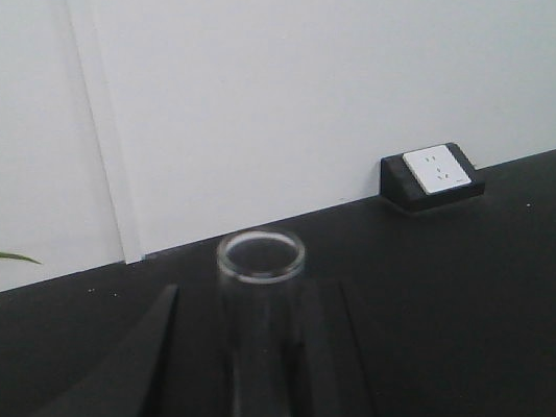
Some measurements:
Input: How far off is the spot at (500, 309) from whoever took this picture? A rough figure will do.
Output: 62 cm
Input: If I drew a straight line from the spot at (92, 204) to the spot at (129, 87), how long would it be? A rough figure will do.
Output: 18 cm
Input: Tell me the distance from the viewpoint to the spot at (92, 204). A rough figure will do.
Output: 73 cm
